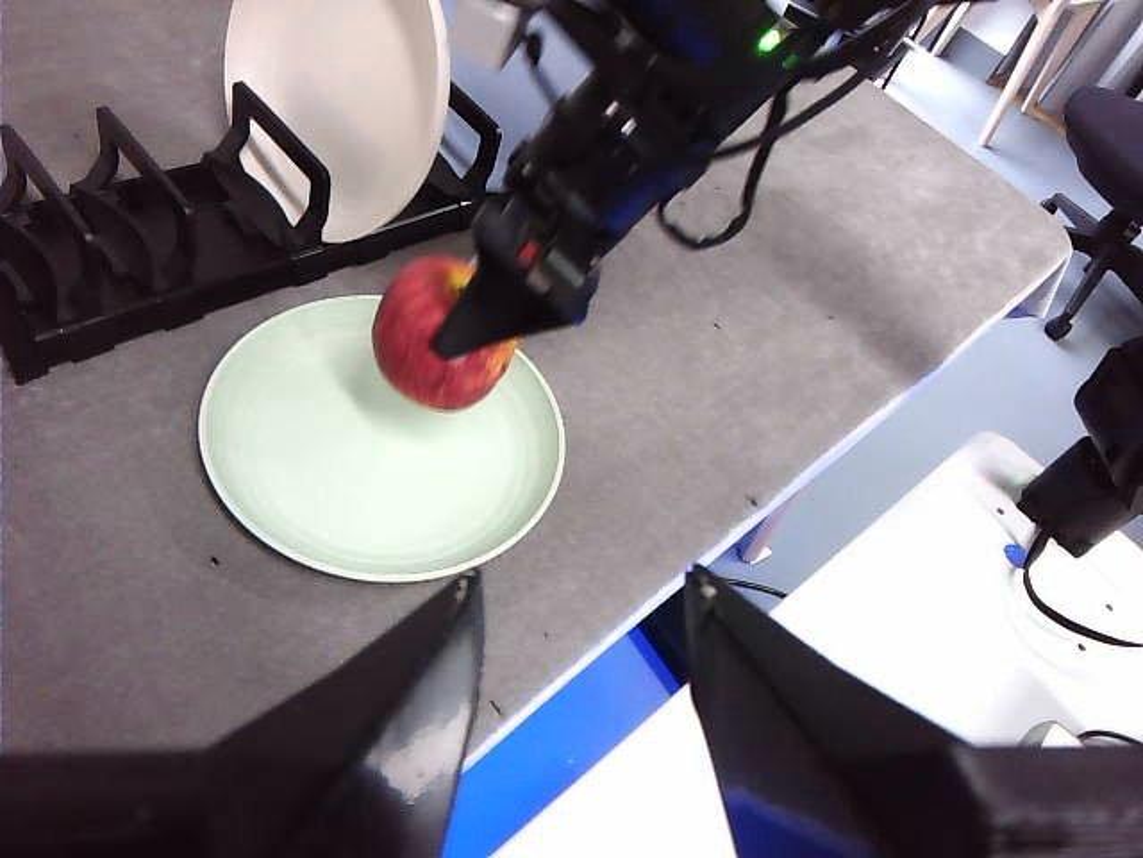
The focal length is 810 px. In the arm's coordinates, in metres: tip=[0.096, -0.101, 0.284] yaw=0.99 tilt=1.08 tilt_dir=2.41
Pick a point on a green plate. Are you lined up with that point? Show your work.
Green plate: pixel (342, 485)
Going straight down, the gripper lands: below the picture
Error right in the picture ≈ -0.065 m
Error up in the picture ≈ 0.200 m
Picture right, in the arm's axes = (cos(yaw), sin(yaw)) = (cos(0.99), sin(0.99)) = (0.549, 0.836)
Picture up, in the arm's axes = (-sin(yaw), cos(yaw)) = (-0.836, 0.549)
Move = error right · picture right + error up · picture up = -0.065 · (0.549, 0.836) + 0.200 · (-0.836, 0.549) = (-0.203, 0.055) m
Target = tip + move = (0.096, -0.101) + (-0.203, 0.055) = (-0.107, -0.046) m
Length of the move = √((-0.203)² + 0.055²) = 0.210 m
Lined up (within 0.02 m)? 0.210 ≥ 0.02, so no
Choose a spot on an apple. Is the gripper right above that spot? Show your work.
Apple: pixel (409, 336)
Going straight down, the gripper lands: below the picture
Error right in the picture ≈ -0.042 m
Error up in the picture ≈ 0.240 m
Picture right, in the arm's axes = (cos(yaw), sin(yaw)) = (cos(0.99), sin(0.99)) = (0.549, 0.836)
Picture up, in the arm's axes = (-sin(yaw), cos(yaw)) = (-0.836, 0.549)
Move = error right · picture right + error up · picture up = -0.042 · (0.549, 0.836) + 0.240 · (-0.836, 0.549) = (-0.224, 0.097) m
Target = tip + move = (0.096, -0.101) + (-0.224, 0.097) = (-0.128, -0.004) m
Length of the move = √((-0.224)² + 0.097²) = 0.244 m
Lined up (within 0.02 m)? 0.244 ≥ 0.02, so no
